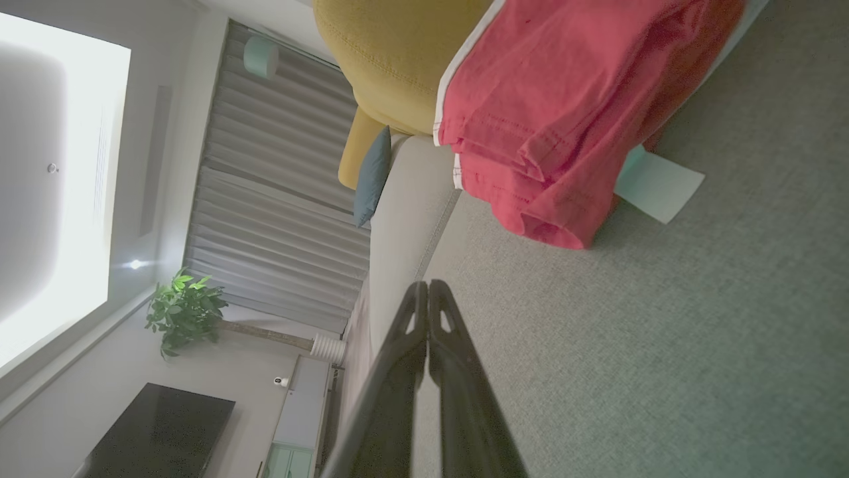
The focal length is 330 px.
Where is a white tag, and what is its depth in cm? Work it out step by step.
Pixel: (657, 186)
Edge pixels: (645, 213), (668, 160)
Span in pixels = √((668 - 645)² + (213 - 160)²) = 58 px
Physical span ≈ 2.7 cm
Depth = focal length · physical span / span in pixels = 330 · 2.7 / 58 = 15.4 cm
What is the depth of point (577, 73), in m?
0.153
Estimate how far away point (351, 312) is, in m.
4.354
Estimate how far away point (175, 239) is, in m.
3.663
